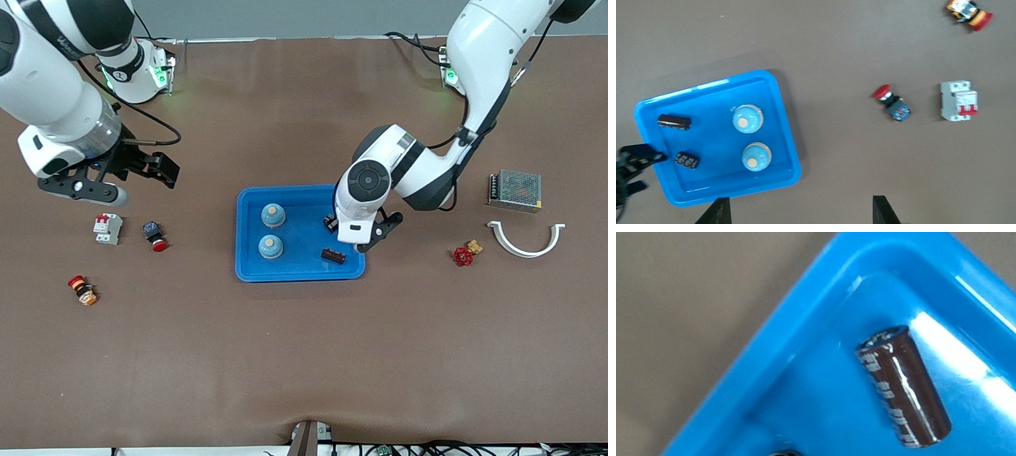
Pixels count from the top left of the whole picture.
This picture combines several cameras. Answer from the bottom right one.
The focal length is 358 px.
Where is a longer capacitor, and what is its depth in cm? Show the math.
Location: (903, 386)
Endpoints: (878, 333), (933, 444)
Apparent span = √((933 - 878)² + (444 - 333)²) = 124 px
Real span ≈ 6.5 cm
Depth = focal length · real span / apparent span = 358 · 6.5 / 124 = 18.8 cm
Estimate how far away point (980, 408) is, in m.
0.202
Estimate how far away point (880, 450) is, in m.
0.219
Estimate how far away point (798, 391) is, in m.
0.212
